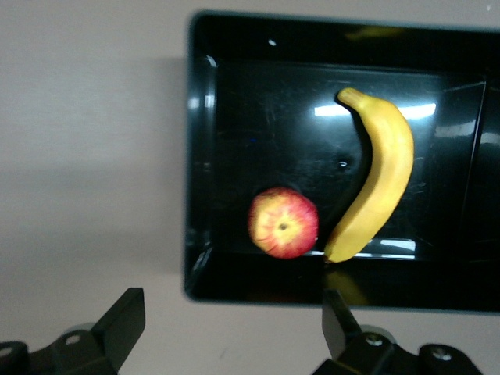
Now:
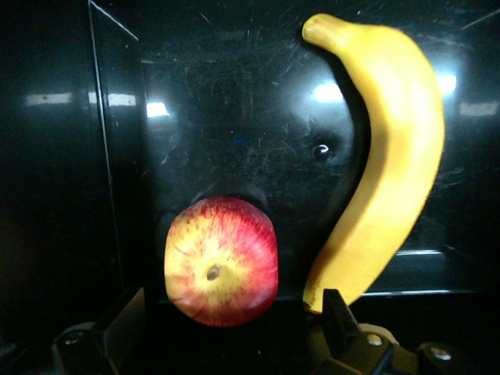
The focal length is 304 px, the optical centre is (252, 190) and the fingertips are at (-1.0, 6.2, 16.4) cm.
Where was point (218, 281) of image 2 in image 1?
[286, 231]
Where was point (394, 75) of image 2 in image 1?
[388, 128]
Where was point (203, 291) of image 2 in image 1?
[277, 235]
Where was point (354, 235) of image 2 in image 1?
[359, 215]
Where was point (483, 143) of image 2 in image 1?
[438, 169]
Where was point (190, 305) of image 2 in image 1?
[269, 243]
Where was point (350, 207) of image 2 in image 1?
[356, 200]
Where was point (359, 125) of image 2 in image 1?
[365, 152]
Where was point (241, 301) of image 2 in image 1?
[296, 243]
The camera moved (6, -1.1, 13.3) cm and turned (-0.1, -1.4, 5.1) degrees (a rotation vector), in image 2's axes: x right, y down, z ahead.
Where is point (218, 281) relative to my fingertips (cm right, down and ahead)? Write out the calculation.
Match in image 1: (286, 231)
Lens distortion: small
With the camera's turn undone = (286, 231) rotated by (0.1, 1.4, -5.1) degrees = (297, 227)
Disparity in x = 297 - 218 = 79 px
Pixels from centre = 297 - 252 = 45 px
Depth = (focal length × move right - pixels from centre × move ahead) / disparity = (304 × 6 - 45 × 13.3) / 79 = (1824 - 598.5) / 79 = 1225.5 / 79 = 15.5 cm
Right of the camera = (x - centre x) × depth / focal length = (218 - 252) × 15.5 / 304 = -1.7 cm
Down from the camera = (y - centre y) × depth / focal length = (281 - 190) × 15.5 / 304 = 4.6 cm
Offset = (right, down, depth) - fingertips = (-1.7, 4.6, 15.5) - (-1.0, 6.2, 16.4) = (-0.7, -1.6, -0.9) cm
Between the fingers? maybe
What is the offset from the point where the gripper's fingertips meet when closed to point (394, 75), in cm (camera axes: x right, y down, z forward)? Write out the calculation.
Match in image 1: (388, 128)
Lens distortion: small
With the camera's turn undone = (388, 128) rotated by (0.1, 1.4, -5.1) degrees = (391, 114)
Disparity in y = 114 - 75 = 39 px
Pixels from centre = 114 - 190 = -76 px
Depth = (focal length × move down - pixels from centre × move ahead) / disparity = (304 × (-1.1) - (-76) × 13.3) / 39 = (-334.4 - (-1010.8)) / 39 = 676.4 / 39 = 17.3 cm
Right of the camera = (x - centre x) × depth / focal length = (394 - 252) × 17.3 / 304 = 8.1 cm
Down from the camera = (y - centre y) × depth / focal length = (75 - 190) × 17.3 / 304 = -6.5 cm
Offset = (right, down, depth) - fingertips = (8.1, -6.5, 17.3) - (-1.0, 6.2, 16.4) = (9.1, -12.7, 0.9) cm
Between the fingers? no
